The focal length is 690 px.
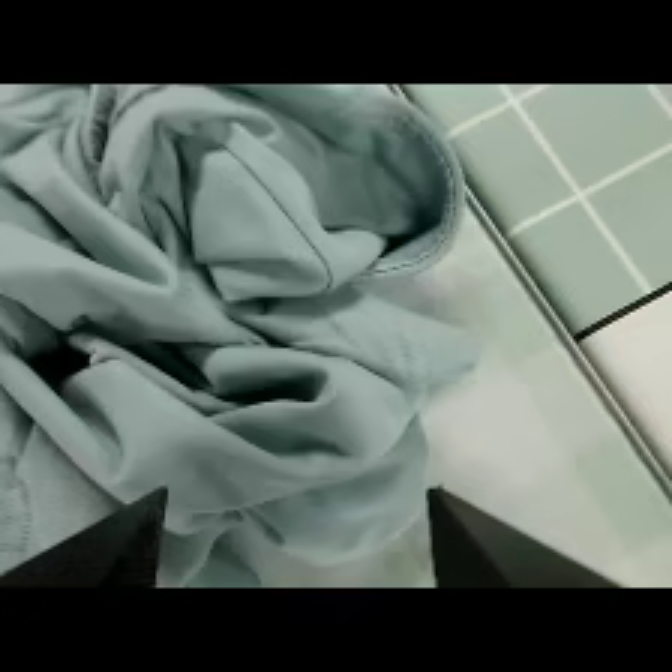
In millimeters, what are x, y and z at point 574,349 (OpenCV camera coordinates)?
(111, -10, 270)

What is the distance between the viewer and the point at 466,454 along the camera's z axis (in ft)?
0.875

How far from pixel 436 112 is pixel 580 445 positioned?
15.3 cm

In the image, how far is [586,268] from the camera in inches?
10.94

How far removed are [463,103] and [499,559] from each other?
220 mm

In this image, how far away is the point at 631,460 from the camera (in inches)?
10.20

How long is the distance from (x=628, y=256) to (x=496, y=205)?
2.20 inches

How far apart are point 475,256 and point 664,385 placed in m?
0.087

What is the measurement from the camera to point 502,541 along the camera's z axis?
0.155 m

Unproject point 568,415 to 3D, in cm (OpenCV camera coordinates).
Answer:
(10.7, 1.6, 26.5)

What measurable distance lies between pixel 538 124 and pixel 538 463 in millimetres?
143

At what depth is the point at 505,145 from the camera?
29.2 cm

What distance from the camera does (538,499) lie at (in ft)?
0.853

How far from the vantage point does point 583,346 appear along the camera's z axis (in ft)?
0.889

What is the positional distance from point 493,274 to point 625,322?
54 millimetres

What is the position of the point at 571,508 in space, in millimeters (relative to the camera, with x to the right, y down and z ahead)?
(105, 50, 258)

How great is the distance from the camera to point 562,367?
0.270 m

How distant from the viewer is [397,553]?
263 mm
